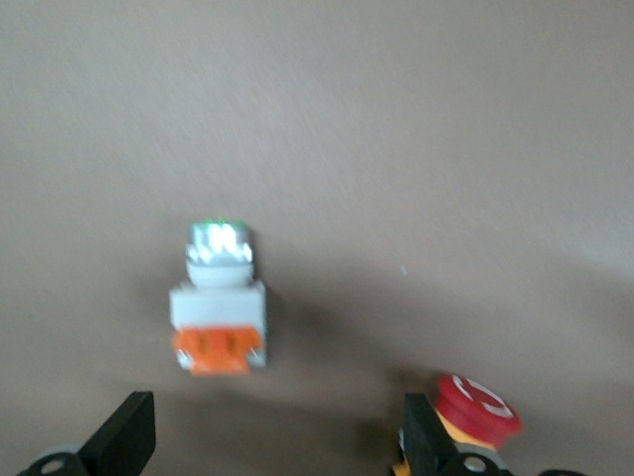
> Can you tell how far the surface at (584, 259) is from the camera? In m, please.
Roughly 0.212 m.
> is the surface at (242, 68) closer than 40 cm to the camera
yes
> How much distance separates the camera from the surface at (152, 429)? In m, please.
The depth is 0.147 m.
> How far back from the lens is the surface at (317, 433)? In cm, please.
I'd estimate 20.8 cm.
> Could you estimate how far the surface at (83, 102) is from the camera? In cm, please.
I'd say 18.9 cm.
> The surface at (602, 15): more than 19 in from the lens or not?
no
